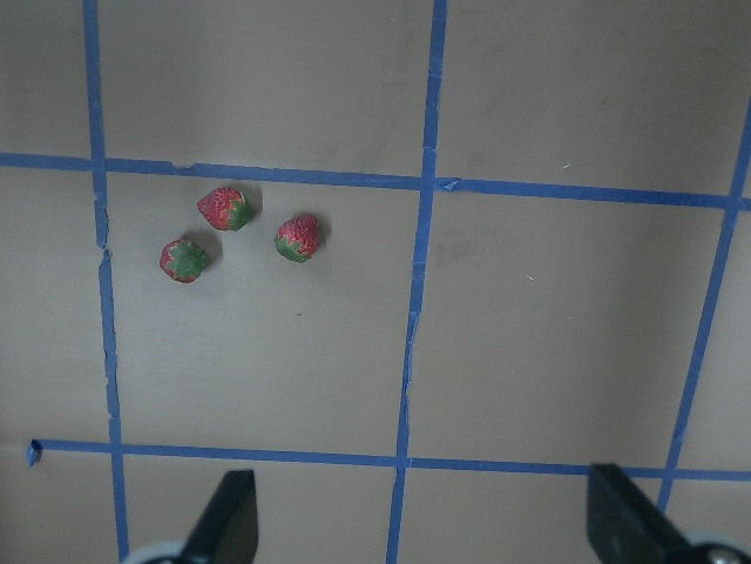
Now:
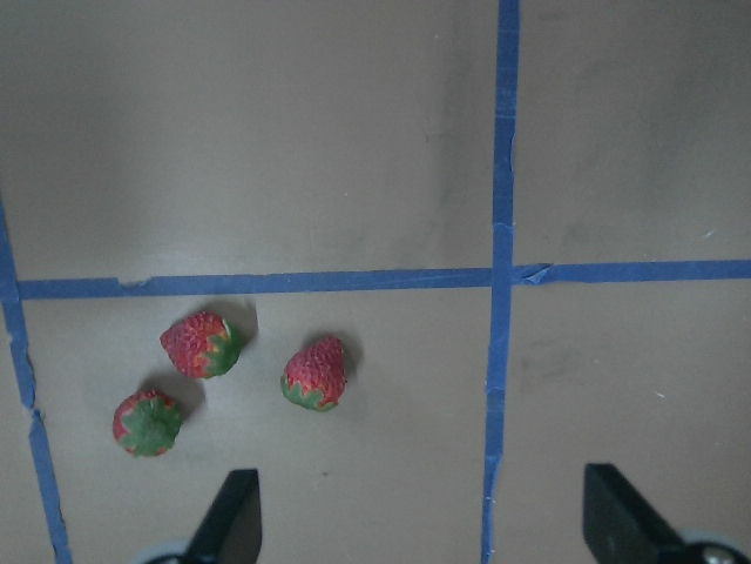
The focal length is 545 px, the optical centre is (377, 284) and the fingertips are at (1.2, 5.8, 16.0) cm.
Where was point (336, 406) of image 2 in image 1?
[310, 258]
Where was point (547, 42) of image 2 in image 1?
[464, 29]
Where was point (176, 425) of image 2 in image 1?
[203, 262]
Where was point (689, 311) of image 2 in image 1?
[551, 219]
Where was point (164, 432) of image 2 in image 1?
[195, 263]
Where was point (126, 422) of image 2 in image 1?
[171, 253]
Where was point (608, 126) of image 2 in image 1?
[501, 87]
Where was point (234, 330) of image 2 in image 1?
[246, 202]
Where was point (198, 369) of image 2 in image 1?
[222, 220]
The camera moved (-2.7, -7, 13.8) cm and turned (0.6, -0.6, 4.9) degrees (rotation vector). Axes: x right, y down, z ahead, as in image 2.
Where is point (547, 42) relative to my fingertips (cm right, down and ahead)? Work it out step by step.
Same point in image 1: (464, 29)
Lens distortion: small
With the camera's turn undone = (464, 29) rotated by (-0.6, 0.6, -4.9) degrees = (448, 29)
Parallax in x = 448 - 547 = -99 px
Pixels from centre = 448 - 377 = 71 px
Depth = (focal length * move right - pixels from centre * move ahead) / parallax = (545 * (-2.7) - 71 * 13.8) / (-99) = (-1471.5 - 979.8) / (-99) = -2451.3 / (-99) = 24.8 cm
Right of the camera = (x - centre x) * depth / focal length = (547 - 377) * 24.8 / 545 = 7.7 cm
Down from the camera = (y - centre y) * depth / focal length = (42 - 284) * 24.8 / 545 = -11.0 cm
Offset = (right, down, depth) - fingertips = (7.7, -11.0, 24.8) - (1.2, 5.8, 16.0) = (6.5, -16.8, 8.8) cm
Between the fingers? no
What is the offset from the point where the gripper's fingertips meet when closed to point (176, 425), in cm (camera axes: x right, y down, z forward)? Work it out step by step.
Same point in image 1: (203, 262)
Lens distortion: small
With the camera's turn undone = (203, 262) rotated by (-0.6, 0.6, -4.9) degrees = (208, 282)
Parallax in y = 282 - 425 = -143 px
Pixels from centre = 282 - 284 = -2 px
Depth = (focal length * move down - pixels from centre * move ahead) / parallax = (545 * (-7) - (-2) * 13.8) / (-143) = (-3815 - (-27.6)) / (-143) = -3787.4 / (-143) = 26.5 cm
Right of the camera = (x - centre x) * depth / focal length = (176 - 377) * 26.5 / 545 = -9.8 cm
Down from the camera = (y - centre y) * depth / focal length = (425 - 284) * 26.5 / 545 = 6.9 cm
Offset = (right, down, depth) - fingertips = (-9.8, 6.9, 26.5) - (1.2, 5.8, 16.0) = (-11.0, 1.1, 10.5) cm
Between the fingers? no
